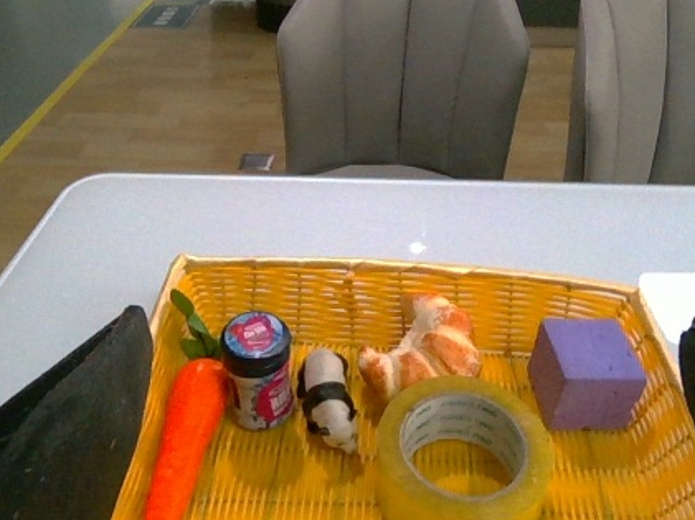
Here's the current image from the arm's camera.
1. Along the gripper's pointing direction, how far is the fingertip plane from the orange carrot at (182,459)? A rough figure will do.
8 in in the pointing direction.
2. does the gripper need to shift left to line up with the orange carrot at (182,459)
yes
